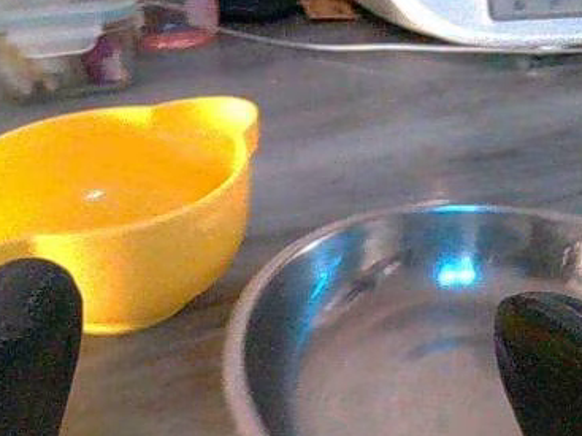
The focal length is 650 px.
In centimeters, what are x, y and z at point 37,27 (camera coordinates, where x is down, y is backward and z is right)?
(-11.9, -40.2, -15.9)

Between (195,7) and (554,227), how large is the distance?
0.407m

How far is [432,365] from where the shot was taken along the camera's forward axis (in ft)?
0.679

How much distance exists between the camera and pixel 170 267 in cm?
19.9

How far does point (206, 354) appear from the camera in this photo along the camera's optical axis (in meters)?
0.216

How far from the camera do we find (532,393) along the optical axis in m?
0.092

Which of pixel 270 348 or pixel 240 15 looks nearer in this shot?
pixel 270 348

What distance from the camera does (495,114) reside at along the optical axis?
1.315 ft

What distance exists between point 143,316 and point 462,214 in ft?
0.389

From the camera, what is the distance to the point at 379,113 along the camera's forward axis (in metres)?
0.404

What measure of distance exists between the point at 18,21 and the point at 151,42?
15.3 centimetres

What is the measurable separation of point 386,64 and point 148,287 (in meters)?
0.337

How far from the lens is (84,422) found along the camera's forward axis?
190mm

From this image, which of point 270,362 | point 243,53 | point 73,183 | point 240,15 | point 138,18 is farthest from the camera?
point 240,15

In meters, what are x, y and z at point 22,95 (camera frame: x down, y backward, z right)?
(-0.083, -0.434, -0.183)

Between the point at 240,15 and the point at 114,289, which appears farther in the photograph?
the point at 240,15

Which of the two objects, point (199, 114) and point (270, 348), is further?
point (199, 114)

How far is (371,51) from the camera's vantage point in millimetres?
510

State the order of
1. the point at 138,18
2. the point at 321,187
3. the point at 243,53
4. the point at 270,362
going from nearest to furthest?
the point at 270,362, the point at 321,187, the point at 138,18, the point at 243,53

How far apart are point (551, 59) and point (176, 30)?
0.293 m

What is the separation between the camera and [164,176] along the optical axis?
26.9 cm

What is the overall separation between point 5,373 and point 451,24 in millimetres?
450

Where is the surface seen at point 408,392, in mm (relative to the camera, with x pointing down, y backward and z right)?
(54, -197, 36)
